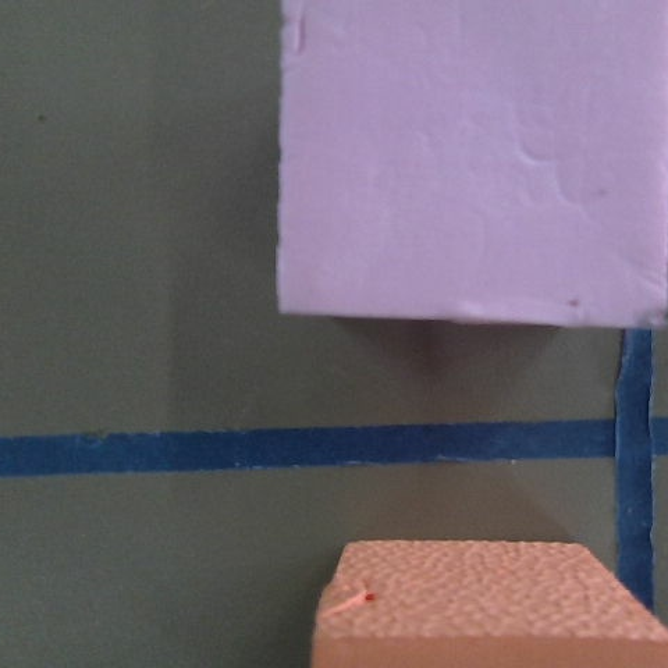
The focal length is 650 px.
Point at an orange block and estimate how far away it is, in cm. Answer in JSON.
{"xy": [493, 613], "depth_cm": 11.5}
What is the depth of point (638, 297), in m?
0.10
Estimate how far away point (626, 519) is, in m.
0.17
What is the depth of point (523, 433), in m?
0.16
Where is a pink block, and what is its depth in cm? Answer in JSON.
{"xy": [478, 155], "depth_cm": 10.1}
